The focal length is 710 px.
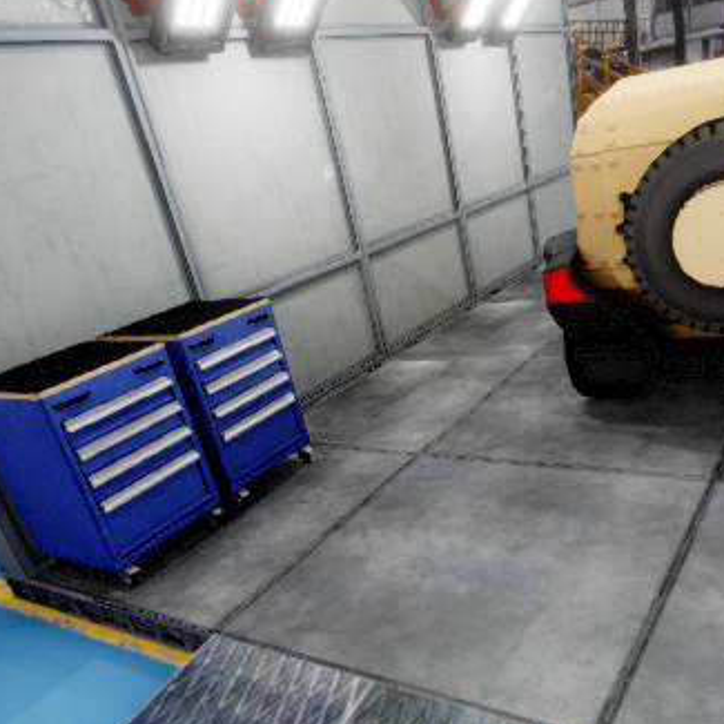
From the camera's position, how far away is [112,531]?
4097mm

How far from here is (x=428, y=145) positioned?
822 centimetres

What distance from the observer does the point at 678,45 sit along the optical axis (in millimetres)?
36187

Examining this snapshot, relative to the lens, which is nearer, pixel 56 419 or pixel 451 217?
pixel 56 419

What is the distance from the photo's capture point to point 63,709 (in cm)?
357

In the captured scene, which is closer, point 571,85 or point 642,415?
point 642,415

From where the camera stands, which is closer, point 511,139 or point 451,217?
point 451,217

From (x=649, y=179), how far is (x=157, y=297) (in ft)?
11.4

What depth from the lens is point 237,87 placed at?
240 inches

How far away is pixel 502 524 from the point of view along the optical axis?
12.6 ft

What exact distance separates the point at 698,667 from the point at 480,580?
1152 millimetres

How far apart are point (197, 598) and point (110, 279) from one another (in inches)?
92.3

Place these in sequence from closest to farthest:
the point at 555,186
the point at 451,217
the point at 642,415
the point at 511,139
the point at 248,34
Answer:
the point at 642,415 → the point at 248,34 → the point at 451,217 → the point at 511,139 → the point at 555,186

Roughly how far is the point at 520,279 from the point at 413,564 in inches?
259

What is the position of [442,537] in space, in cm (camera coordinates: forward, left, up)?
(386, -46, -99)

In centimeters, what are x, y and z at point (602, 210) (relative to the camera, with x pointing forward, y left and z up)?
(415, -141, 85)

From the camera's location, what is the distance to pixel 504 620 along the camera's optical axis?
3.05m

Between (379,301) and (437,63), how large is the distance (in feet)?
9.16

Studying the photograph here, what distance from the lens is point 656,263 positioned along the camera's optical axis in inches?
143

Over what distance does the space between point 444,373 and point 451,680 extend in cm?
402

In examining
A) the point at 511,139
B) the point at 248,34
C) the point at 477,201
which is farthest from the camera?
the point at 511,139

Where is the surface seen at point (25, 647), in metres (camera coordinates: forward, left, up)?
(4.21, 1.92, -1.68)

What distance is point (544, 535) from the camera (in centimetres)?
362
